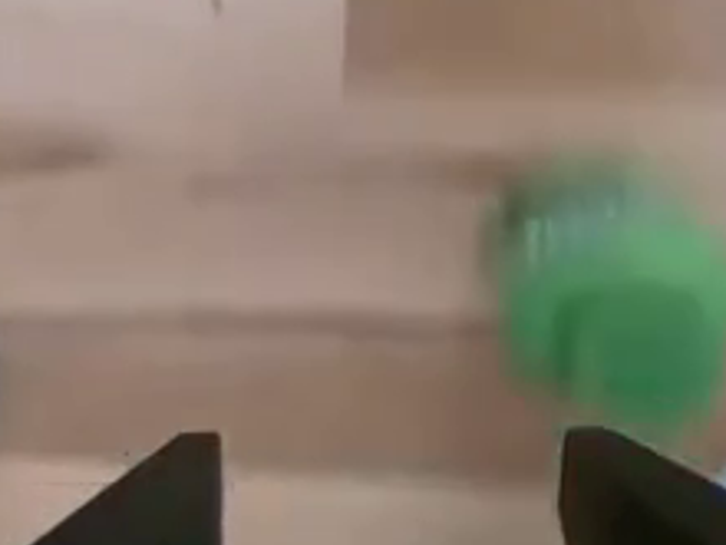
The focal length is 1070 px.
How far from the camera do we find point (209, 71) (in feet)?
0.80

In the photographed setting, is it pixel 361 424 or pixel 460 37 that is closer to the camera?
pixel 460 37

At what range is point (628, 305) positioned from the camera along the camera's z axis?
6.03 inches

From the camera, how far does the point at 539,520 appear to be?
0.879 feet

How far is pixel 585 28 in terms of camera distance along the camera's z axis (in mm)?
234

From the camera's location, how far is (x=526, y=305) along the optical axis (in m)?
0.17

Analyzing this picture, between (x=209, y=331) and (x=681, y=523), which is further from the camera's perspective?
(x=209, y=331)

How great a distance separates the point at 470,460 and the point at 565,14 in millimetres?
108

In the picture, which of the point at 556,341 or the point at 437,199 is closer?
the point at 556,341

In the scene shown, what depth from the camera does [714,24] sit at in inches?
9.12

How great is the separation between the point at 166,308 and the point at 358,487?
2.58 inches

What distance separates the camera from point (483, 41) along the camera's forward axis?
0.24 metres

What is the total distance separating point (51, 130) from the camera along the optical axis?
251mm

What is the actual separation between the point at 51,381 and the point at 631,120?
154 mm

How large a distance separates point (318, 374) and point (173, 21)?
9.0 cm

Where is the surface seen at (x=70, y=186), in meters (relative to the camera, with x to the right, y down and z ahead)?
(-0.070, -0.021, 0.254)

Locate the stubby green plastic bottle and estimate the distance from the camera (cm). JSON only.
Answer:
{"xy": [612, 298], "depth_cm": 15.4}

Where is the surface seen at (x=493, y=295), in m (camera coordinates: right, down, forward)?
(0.030, 0.005, 0.253)
